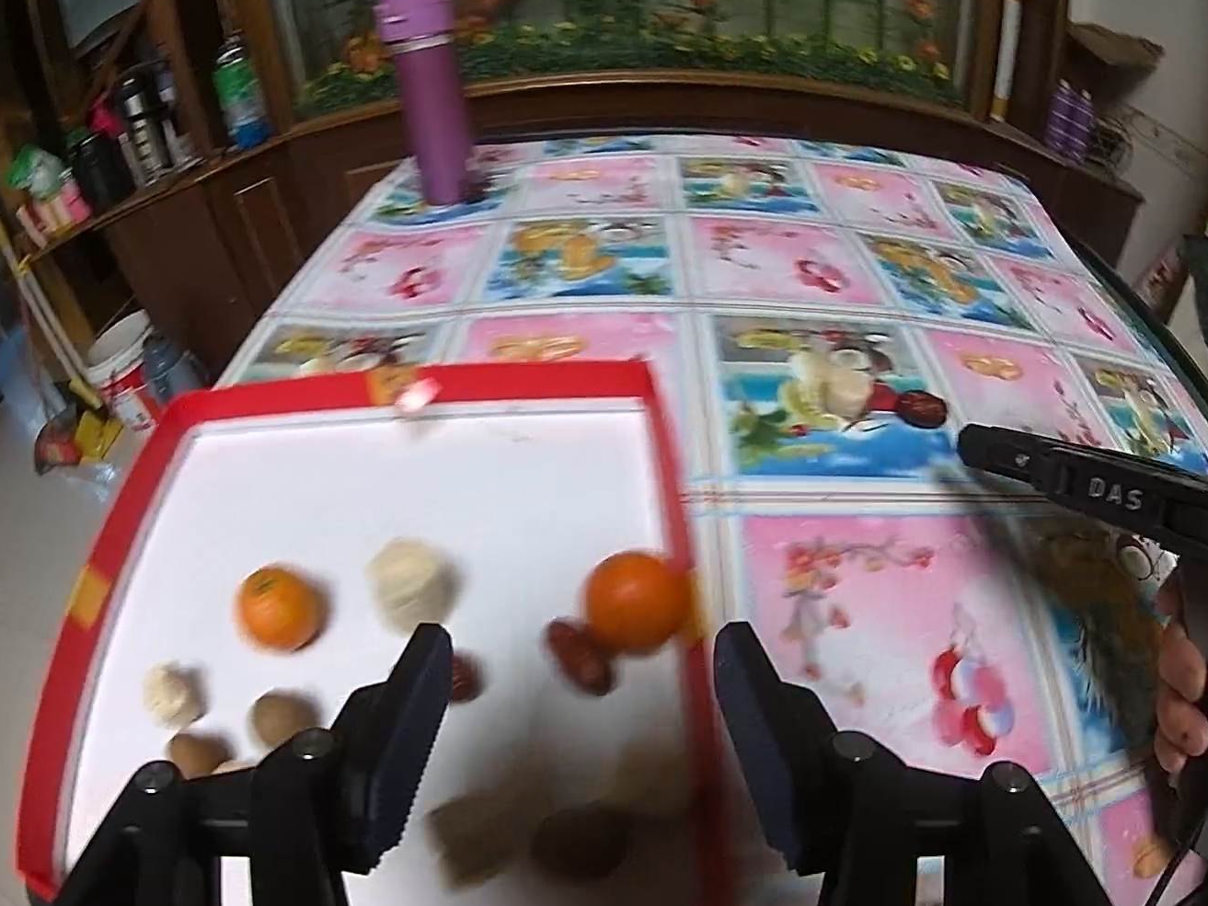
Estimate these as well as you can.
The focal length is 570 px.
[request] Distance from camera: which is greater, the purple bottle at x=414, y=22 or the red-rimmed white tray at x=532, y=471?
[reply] It would be the purple bottle.
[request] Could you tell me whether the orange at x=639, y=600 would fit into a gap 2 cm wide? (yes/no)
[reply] No.
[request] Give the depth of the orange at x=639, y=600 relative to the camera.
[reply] 0.172 m, roughly.
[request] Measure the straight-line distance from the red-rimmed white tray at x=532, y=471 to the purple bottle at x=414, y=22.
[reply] About 0.410 m apart.
